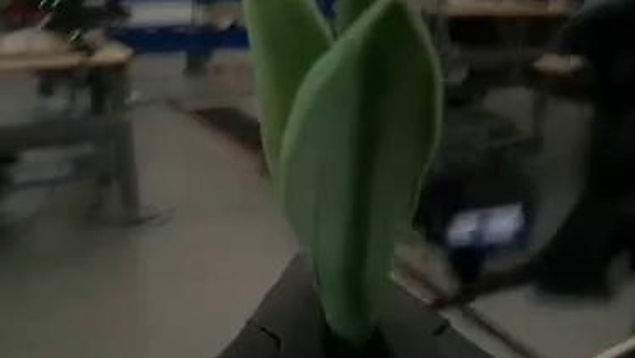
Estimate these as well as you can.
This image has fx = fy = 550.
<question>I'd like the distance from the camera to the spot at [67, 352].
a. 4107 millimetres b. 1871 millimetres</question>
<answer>b. 1871 millimetres</answer>
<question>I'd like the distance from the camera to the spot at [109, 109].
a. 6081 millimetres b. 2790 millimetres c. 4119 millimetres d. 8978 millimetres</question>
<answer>b. 2790 millimetres</answer>
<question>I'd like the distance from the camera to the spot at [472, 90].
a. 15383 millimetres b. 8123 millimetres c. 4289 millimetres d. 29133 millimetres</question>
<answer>c. 4289 millimetres</answer>
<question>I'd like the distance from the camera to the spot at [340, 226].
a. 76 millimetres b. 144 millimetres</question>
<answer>a. 76 millimetres</answer>
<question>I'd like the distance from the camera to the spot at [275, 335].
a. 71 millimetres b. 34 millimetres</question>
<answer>a. 71 millimetres</answer>
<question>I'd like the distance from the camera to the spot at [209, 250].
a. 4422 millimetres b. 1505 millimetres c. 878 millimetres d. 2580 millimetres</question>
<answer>d. 2580 millimetres</answer>
